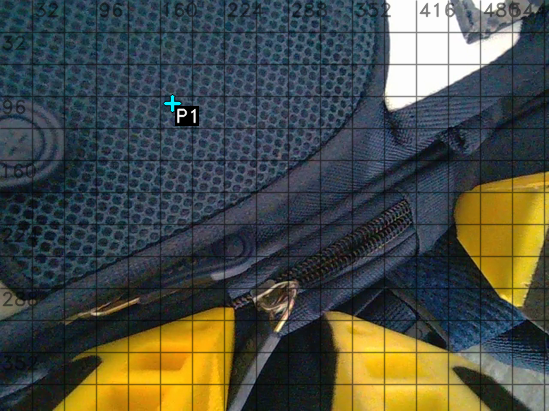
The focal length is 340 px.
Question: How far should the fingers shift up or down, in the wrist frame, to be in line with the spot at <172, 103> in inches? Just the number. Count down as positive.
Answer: -2.4

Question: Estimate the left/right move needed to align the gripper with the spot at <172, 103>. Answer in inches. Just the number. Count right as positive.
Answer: -0.8

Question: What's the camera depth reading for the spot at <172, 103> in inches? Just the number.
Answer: 2.7

